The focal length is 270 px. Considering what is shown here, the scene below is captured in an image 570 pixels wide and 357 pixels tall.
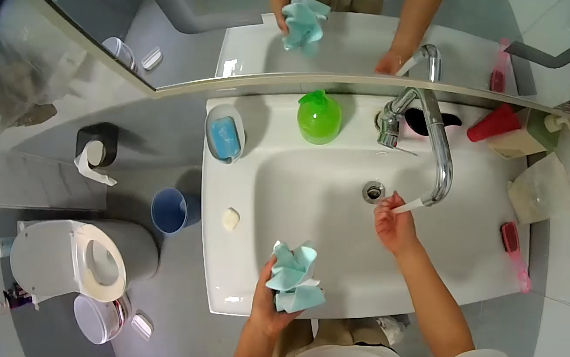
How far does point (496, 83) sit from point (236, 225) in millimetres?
733

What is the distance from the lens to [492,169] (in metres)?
0.489

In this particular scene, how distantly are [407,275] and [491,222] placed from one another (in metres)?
0.283

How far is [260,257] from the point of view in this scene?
1.842 feet

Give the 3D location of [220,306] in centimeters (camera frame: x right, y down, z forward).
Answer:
(-16.4, 27.9, 55.3)

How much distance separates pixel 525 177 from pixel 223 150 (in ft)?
2.236

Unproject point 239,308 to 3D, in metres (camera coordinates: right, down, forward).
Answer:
(-0.120, 0.283, 0.553)

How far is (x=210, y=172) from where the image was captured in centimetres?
57.6

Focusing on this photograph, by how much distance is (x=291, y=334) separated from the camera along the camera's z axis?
24.24 inches

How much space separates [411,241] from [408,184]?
10.56 inches

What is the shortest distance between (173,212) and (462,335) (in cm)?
124.6

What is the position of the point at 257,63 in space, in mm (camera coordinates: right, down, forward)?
(-79, -270, 599)

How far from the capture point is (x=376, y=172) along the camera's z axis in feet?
2.238

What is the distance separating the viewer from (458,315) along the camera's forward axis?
32.5cm

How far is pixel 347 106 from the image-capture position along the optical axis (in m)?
0.547

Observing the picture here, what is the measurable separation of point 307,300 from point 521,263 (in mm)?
524

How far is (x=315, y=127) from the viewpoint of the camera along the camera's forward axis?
0.484 meters

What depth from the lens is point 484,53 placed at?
1.686 ft
